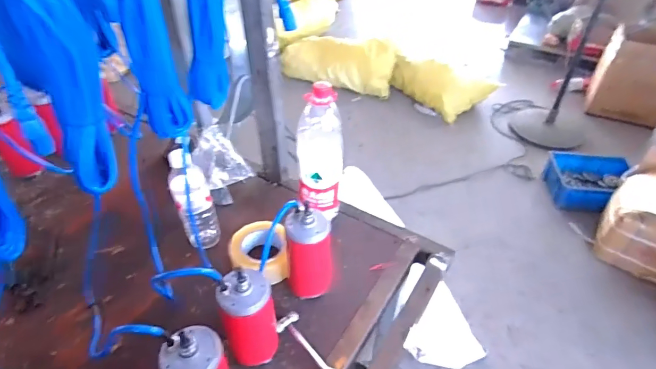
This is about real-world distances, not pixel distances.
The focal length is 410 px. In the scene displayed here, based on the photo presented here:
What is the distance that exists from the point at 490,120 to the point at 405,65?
64.0 cm

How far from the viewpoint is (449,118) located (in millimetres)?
2437

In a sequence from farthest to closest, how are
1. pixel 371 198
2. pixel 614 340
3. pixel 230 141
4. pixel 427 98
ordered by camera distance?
pixel 427 98, pixel 614 340, pixel 371 198, pixel 230 141

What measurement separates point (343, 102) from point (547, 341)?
1882mm

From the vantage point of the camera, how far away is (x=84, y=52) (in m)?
0.45

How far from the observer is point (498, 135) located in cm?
257.9

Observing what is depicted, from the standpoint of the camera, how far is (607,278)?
1652 mm

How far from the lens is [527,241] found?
6.347 feet

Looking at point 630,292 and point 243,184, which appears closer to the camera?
point 243,184

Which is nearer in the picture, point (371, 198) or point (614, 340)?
point (371, 198)

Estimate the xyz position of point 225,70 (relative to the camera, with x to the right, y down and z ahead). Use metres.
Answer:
(-0.162, -0.180, 0.654)

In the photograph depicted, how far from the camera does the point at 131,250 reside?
86.1 cm

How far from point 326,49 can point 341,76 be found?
190mm

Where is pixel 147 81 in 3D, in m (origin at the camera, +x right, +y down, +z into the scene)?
(-0.236, -0.135, 0.543)

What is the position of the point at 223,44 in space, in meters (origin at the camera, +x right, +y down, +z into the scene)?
(-0.159, -0.213, 0.630)

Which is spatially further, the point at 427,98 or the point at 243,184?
the point at 427,98

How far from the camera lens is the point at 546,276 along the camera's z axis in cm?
173.7

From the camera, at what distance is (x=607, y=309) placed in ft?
5.09

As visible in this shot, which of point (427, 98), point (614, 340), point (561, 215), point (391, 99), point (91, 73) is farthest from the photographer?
point (391, 99)

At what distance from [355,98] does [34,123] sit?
2489mm

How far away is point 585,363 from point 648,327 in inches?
11.83

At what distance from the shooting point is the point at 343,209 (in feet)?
3.10

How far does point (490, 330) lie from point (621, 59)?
181.2 cm
